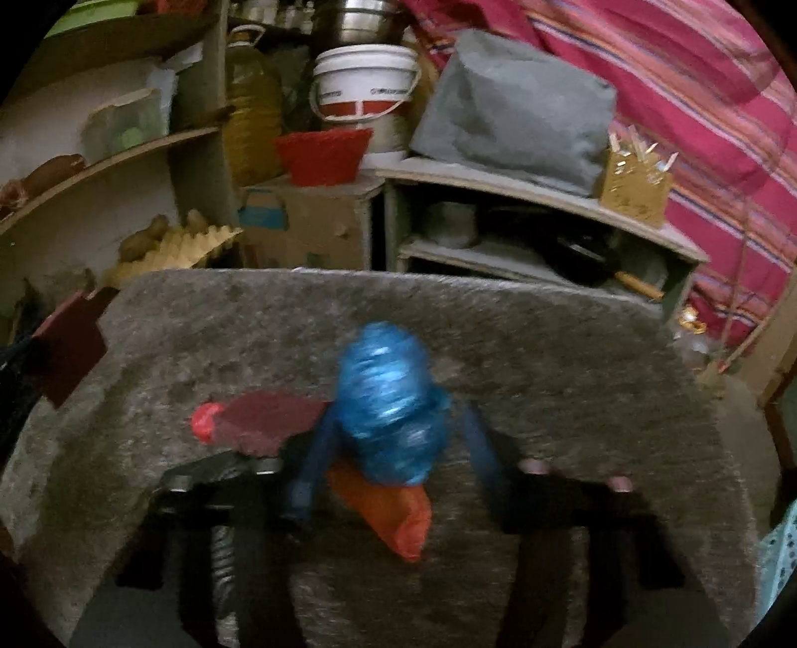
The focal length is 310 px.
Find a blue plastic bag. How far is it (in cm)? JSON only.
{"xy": [391, 408], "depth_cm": 9.6}
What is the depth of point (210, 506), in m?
0.058
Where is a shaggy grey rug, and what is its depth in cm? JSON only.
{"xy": [579, 374], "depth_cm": 22.0}
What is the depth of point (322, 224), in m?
0.569
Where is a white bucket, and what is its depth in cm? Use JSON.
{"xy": [358, 88], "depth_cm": 61.2}
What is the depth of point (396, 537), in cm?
12.2
